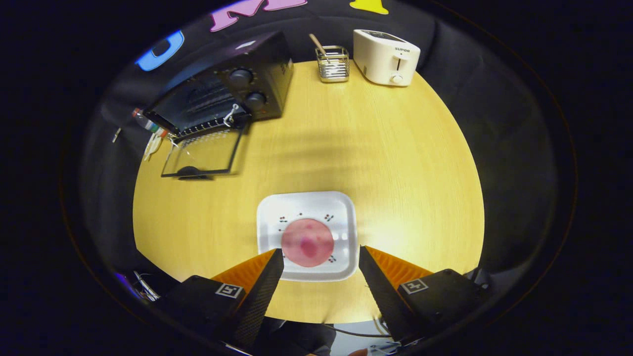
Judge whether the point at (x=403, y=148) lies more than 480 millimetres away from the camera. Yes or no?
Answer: No.
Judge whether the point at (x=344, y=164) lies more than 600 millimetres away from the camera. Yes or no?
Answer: No.
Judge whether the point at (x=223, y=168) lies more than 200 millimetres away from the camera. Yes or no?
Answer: Yes.
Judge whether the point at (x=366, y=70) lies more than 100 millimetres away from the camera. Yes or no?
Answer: Yes.
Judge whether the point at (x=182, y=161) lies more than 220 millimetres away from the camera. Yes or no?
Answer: Yes.
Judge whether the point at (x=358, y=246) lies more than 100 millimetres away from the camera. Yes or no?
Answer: Yes.
